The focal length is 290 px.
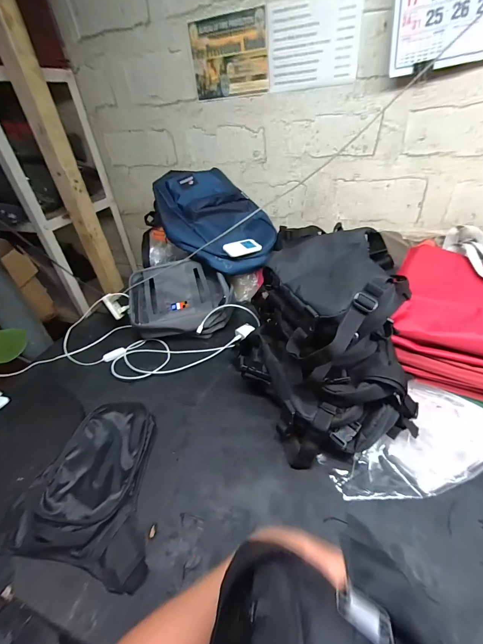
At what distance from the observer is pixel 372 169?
104.3cm

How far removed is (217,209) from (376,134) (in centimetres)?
59.5

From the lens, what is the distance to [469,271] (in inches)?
29.32

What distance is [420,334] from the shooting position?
0.60m

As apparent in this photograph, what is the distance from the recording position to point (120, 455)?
1.824 ft

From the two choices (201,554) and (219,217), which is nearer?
(201,554)

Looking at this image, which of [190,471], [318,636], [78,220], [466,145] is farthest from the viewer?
[78,220]

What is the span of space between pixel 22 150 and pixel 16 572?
123.7cm

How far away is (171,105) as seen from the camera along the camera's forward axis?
114.7 cm

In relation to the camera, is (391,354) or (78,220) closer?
(391,354)

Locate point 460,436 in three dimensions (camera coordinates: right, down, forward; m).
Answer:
(0.401, 0.210, 0.534)

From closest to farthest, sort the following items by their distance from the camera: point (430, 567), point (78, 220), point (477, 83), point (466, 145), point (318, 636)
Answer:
1. point (318, 636)
2. point (430, 567)
3. point (477, 83)
4. point (466, 145)
5. point (78, 220)

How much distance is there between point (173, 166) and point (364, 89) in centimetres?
78.4

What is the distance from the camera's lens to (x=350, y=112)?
961 mm

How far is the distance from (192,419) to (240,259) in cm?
48.3

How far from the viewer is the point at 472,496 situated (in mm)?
472

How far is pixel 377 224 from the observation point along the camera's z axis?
113.0 cm

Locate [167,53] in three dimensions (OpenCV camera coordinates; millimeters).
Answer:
(-272, -983, 1064)

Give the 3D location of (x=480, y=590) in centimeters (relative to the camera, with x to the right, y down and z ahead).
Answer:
(31.6, 35.7, 38.8)

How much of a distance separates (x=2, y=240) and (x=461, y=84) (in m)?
1.47

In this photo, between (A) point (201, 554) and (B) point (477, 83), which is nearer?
(A) point (201, 554)

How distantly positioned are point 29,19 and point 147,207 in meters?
0.69

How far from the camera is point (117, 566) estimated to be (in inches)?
16.92
